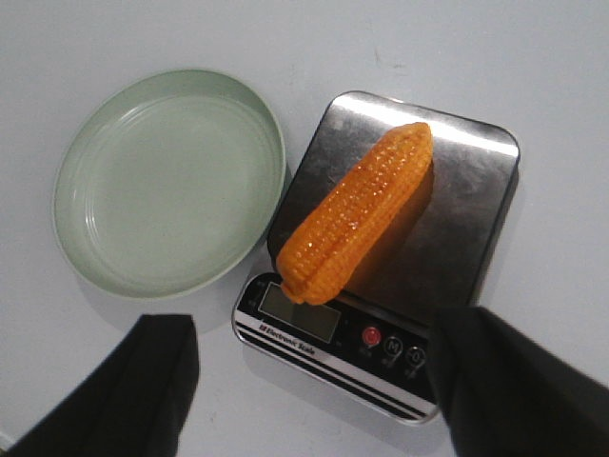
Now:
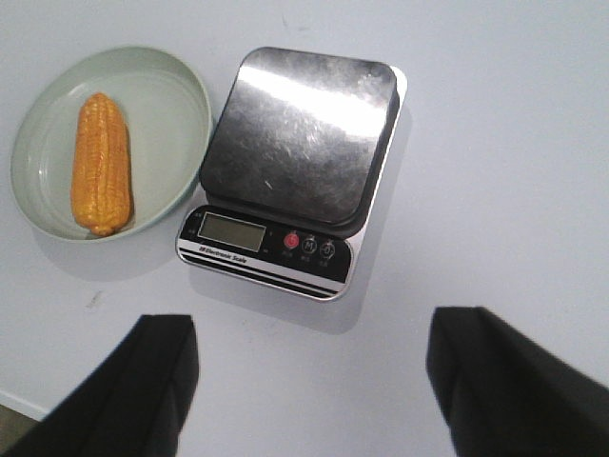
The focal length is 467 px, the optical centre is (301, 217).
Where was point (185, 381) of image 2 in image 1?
on the gripper
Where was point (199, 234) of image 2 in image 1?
[260, 308]
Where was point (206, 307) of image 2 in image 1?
[260, 393]
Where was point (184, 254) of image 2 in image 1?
[240, 331]
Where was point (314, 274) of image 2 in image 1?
[397, 386]
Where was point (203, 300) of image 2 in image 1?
[257, 384]
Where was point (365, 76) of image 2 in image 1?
[480, 143]
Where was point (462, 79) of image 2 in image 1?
[595, 152]
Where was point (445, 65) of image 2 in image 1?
[574, 131]
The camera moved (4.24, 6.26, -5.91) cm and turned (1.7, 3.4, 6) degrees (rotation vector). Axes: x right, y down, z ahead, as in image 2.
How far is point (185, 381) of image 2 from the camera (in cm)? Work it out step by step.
Same point in image 1: it moves with the camera, so can't triangulate
Estimated depth ≈ 9.9 cm
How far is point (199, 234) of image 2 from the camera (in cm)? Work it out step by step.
Same point in image 1: (260, 308)
Lens distortion: small
Corrected for the turn = (260, 308) rotated by (-1.7, -3.4, -6) degrees = (242, 328)
Disparity in y = 328 - 234 = 94 px
Pixels from centre = 328 - 217 = 111 px
Depth = (focal length · move down - pixels from centre · move ahead) / disparity = (467 · 6.26 - 111 · (-5.91)) / 94 = (2923.42 - (-656.01)) / 94 = 3579.43 / 94 = 38.1 cm
